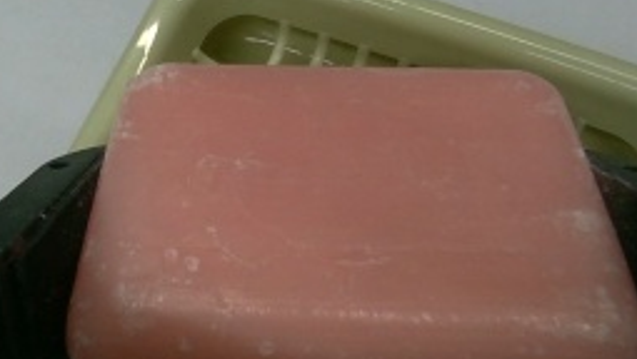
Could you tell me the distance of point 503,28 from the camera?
0.113 metres

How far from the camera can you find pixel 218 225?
7.1 centimetres

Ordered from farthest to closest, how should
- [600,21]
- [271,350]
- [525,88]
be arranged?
[600,21] > [525,88] > [271,350]

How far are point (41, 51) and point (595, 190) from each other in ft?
0.475

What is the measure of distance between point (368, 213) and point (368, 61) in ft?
0.210

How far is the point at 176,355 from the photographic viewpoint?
6.5 cm

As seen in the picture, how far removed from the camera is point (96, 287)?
6.7cm

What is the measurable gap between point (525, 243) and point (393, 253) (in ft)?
0.057

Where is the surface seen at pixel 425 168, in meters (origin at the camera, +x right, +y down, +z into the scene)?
(0.015, -0.002, 0.077)

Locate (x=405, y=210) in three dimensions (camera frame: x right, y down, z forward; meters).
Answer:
(0.012, 0.004, 0.073)

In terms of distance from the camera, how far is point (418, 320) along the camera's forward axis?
2.59 inches

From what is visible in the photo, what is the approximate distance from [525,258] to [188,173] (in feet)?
0.151

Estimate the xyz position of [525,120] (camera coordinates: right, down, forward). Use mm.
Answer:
(31, -9, 83)

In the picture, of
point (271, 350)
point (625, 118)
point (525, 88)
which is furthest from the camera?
point (625, 118)

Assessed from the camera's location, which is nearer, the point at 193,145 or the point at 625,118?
the point at 193,145

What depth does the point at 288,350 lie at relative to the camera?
0.065 m

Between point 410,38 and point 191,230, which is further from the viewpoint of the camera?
point 410,38

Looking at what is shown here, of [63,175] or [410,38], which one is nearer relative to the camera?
[63,175]

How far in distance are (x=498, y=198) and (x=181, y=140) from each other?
0.149ft

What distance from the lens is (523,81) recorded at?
3.42 inches

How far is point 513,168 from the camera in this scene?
78mm

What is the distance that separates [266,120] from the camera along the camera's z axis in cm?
8.1
